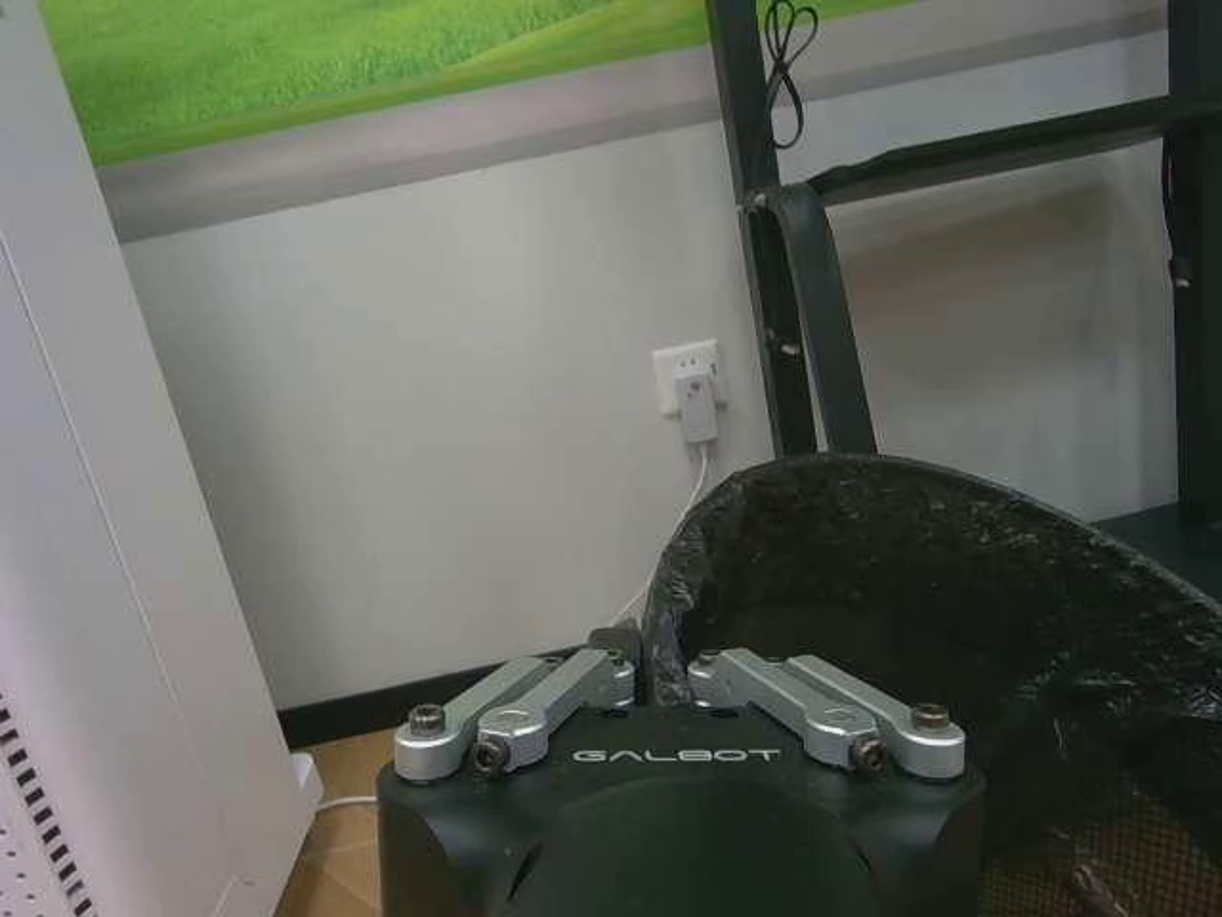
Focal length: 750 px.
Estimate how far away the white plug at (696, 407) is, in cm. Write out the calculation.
True span ~ 9.1 cm
Edges: (693, 370), (699, 442)
Apparent span = sqrt((699 - 693)**2 + (442 - 370)**2) = 72 px
Distance from the camera = focal length * true span / apparent span = 750 * 9.1 / 72 = 94.8 cm
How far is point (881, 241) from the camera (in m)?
0.948
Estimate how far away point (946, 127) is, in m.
0.920
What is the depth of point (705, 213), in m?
0.924
